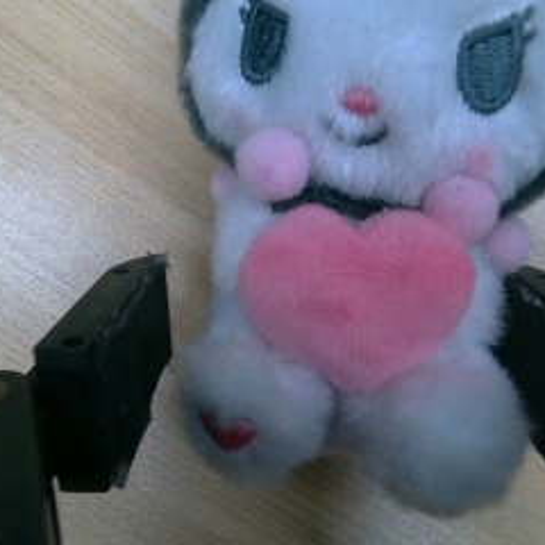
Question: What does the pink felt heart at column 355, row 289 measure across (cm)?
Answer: 3 cm

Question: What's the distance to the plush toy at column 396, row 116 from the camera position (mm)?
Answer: 65 mm

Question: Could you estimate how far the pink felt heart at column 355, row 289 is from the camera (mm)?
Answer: 63 mm

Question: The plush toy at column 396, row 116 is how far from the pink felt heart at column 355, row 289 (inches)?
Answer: 1 in

